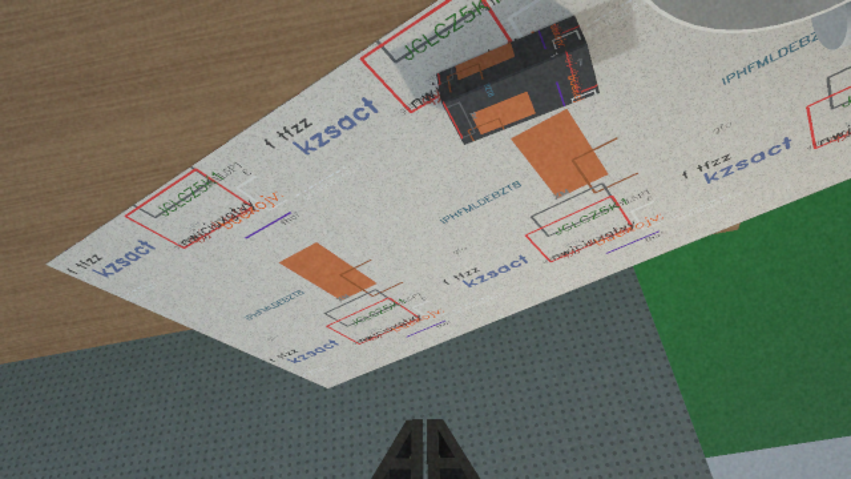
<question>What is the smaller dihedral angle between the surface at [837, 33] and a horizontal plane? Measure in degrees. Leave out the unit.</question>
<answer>90</answer>
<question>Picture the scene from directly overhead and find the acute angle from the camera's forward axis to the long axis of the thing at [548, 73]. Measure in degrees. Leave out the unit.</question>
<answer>71</answer>
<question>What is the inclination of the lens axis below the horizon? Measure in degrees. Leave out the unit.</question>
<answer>38</answer>
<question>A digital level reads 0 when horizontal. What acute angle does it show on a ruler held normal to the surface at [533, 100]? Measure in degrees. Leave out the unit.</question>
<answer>90</answer>
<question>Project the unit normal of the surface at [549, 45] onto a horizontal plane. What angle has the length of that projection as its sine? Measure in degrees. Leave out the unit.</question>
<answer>90</answer>
